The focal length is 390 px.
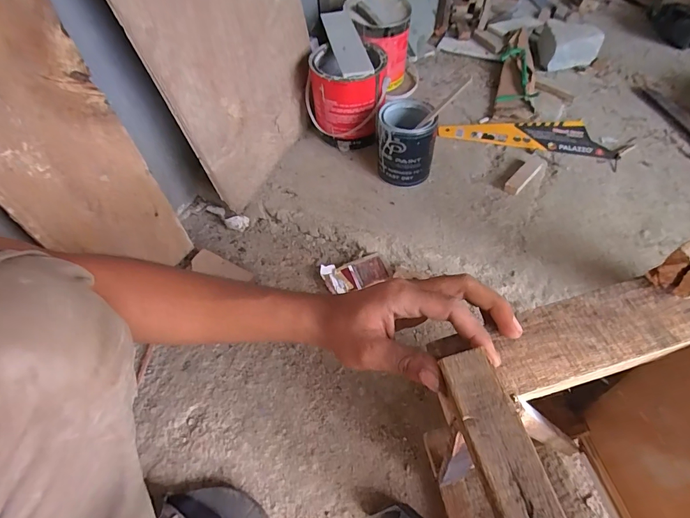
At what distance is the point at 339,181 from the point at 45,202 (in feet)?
1.579

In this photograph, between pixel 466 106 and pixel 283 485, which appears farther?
pixel 466 106

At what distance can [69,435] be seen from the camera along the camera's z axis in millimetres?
214

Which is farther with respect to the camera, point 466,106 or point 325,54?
point 466,106

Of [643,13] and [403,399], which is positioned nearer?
[403,399]

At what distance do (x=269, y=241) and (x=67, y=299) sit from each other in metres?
0.567

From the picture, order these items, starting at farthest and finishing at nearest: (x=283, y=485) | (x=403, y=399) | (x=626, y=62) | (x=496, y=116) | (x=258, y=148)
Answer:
(x=626, y=62)
(x=496, y=116)
(x=258, y=148)
(x=403, y=399)
(x=283, y=485)

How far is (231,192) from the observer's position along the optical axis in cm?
73.4

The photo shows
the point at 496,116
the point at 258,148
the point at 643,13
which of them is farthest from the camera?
the point at 643,13

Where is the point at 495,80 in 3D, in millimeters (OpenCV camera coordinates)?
(385, -453, 1001)

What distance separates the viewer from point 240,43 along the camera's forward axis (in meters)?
0.668

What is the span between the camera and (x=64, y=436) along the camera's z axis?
8.35 inches

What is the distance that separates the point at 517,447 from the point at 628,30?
4.748 ft

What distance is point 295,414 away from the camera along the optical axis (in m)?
0.568

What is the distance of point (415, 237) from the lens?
0.698 m

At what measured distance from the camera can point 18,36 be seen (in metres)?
0.434

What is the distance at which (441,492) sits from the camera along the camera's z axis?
48.2 cm

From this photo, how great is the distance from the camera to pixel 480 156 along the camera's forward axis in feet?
2.730

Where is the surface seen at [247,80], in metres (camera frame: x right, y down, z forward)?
(-0.170, -0.315, 0.710)

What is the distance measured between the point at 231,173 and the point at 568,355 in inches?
24.73

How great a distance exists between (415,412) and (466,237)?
317mm

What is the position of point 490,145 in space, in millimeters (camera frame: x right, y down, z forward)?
(320, -247, 851)

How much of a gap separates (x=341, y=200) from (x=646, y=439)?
588 mm
